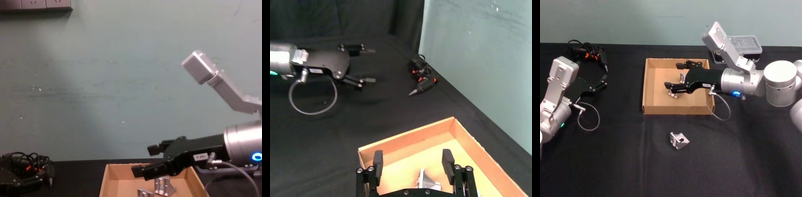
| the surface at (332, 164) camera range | 0.27 m |
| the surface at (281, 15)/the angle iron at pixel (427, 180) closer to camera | The angle iron at pixel (427, 180) |
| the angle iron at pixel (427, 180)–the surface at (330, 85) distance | 0.33 m |
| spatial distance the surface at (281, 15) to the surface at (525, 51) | 0.90 m |
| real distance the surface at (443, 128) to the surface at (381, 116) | 0.14 m |
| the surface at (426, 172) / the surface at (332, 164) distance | 0.16 m |
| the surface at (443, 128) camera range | 0.34 m |
